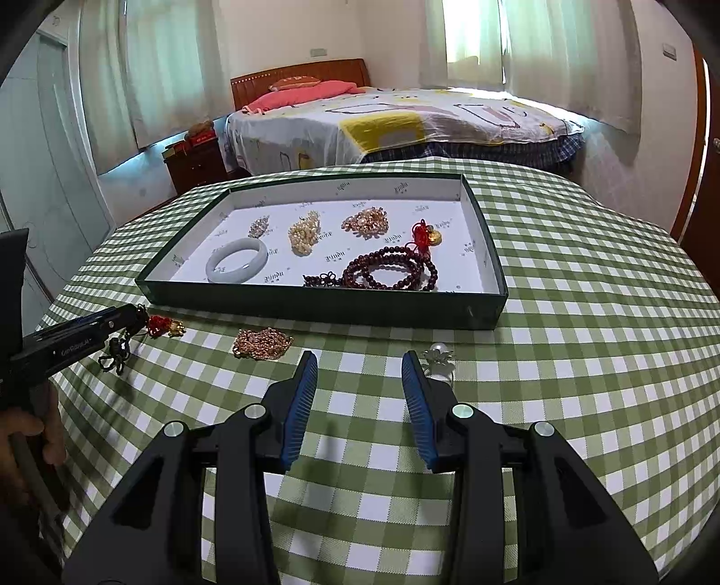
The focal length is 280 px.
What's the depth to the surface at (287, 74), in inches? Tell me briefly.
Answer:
The surface at (287, 74) has a depth from the camera of 74.6 in.
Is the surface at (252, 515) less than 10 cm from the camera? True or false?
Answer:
true
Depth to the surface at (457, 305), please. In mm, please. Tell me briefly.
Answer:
The depth of the surface at (457, 305) is 163 mm.
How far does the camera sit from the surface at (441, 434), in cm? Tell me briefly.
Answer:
The range from the camera to the surface at (441, 434) is 6.9 cm.
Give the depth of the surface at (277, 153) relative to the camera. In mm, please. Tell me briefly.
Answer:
The camera sees the surface at (277, 153) at a depth of 899 mm.
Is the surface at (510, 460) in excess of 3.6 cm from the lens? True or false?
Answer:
true
